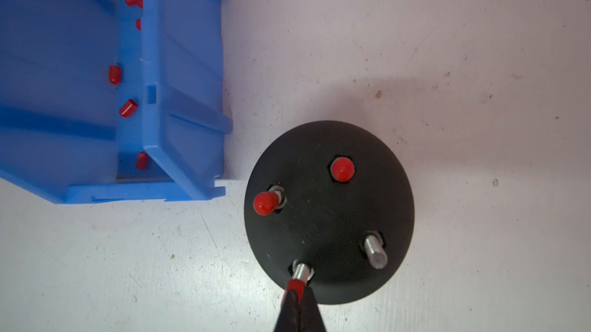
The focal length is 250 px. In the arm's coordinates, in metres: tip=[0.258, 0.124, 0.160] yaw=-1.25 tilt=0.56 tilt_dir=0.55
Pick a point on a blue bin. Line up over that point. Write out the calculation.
Blue bin: pixel (52, 28)
Going straight down, the gripper lands at: (313, 269)
Error right in the image ≈ -0.245 m
Error up in the image ≈ 0.172 m
Image right, in the arm's axes = (cos(yaw), sin(yaw)) = (cos(-1.25), sin(-1.25)) = (0.315, -0.949)
Image up, in the arm's axes = (-sin(yaw), cos(yaw)) = (0.949, 0.315)
Move = error right × image right + error up × image up = -0.245 × (0.315, -0.949) + 0.172 × (0.949, 0.315) = (0.086, 0.287) m
New position = tip + move = (0.258, 0.124) + (0.086, 0.287) = (0.344, 0.411) m
Length of the move = √(0.086² + 0.287²) = 0.300 m
Already lined up (within 0.02 m)? 0.300 ≥ 0.02, so no
